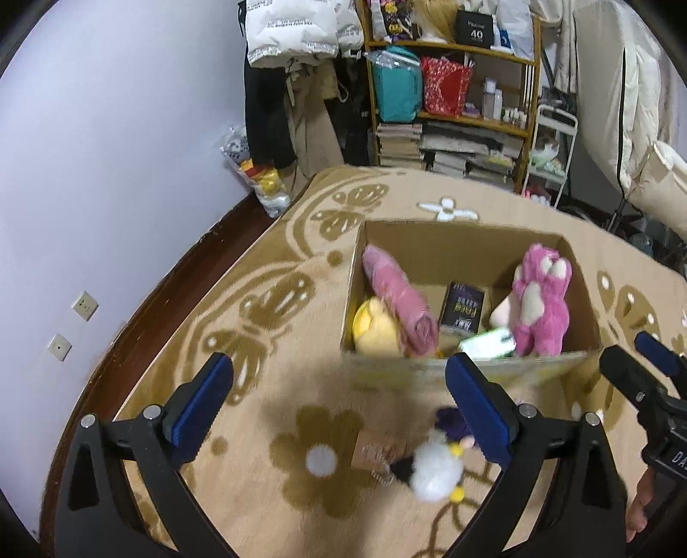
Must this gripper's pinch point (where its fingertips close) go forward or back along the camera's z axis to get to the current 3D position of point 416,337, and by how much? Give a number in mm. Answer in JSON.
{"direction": "forward", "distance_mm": 51}

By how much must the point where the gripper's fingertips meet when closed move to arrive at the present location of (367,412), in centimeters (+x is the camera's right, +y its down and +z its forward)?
(2.9, 10.3, 12.0)

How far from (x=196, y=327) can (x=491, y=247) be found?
0.41 meters

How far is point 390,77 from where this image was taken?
0.77 m

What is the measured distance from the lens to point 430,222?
0.825 ft

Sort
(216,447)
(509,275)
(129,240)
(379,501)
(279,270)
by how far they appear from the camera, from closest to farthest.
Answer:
1. (379,501)
2. (216,447)
3. (509,275)
4. (279,270)
5. (129,240)

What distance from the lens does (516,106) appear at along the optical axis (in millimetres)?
823

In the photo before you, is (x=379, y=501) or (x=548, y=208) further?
(x=548, y=208)

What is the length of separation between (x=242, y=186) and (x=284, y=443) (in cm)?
125.1

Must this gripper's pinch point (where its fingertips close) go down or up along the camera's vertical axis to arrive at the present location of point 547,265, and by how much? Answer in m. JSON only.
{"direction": "up", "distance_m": 0.049}

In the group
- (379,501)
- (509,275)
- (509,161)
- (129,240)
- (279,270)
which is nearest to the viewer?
(379,501)

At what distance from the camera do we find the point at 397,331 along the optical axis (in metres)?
0.21

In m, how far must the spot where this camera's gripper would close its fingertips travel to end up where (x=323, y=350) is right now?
0.18

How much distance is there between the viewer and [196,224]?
1.05 meters

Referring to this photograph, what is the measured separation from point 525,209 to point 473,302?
320 mm

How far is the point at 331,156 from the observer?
1087 millimetres

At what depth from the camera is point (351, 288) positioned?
0.22 meters

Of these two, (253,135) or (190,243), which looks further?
(190,243)

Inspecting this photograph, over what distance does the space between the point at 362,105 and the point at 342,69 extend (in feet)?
0.67

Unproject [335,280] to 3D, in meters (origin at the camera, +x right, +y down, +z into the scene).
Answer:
(-0.005, 0.000, 0.363)

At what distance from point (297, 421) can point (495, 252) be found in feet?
0.94

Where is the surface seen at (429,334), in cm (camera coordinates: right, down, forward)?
(6.5, 4.0, 18.2)

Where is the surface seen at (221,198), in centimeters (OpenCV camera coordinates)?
(-56.0, -38.8, 112.6)

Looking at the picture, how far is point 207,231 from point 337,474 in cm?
118.0

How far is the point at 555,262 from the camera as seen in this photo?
0.601 feet

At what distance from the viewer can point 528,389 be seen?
0.754 ft

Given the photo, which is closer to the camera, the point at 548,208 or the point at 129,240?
the point at 548,208
